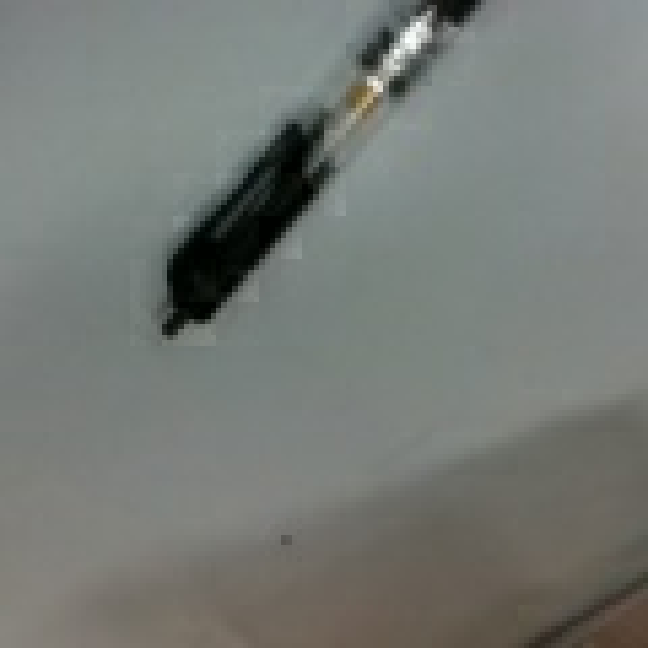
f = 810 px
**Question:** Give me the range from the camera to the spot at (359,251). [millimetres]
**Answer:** 195 millimeters

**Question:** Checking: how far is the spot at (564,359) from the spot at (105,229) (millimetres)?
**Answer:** 116 millimeters

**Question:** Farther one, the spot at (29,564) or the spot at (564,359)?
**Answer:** The spot at (29,564)

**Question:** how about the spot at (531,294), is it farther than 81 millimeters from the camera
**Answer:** Yes

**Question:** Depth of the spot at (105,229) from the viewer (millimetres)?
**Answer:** 196 millimeters

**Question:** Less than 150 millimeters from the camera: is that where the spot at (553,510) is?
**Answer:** No

